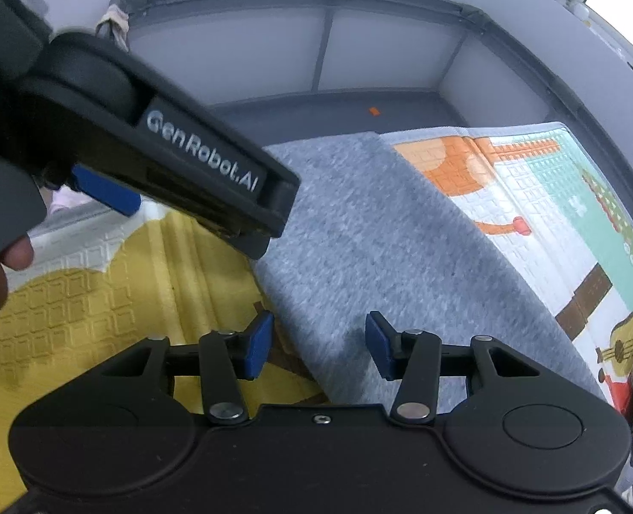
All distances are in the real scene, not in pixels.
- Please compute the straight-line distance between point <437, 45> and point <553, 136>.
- approx. 49.8 inches
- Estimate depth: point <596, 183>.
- approx. 13.5 inches
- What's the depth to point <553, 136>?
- approx. 14.4 inches
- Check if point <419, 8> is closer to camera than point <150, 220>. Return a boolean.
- false
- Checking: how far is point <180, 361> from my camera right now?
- approx. 3.2 inches
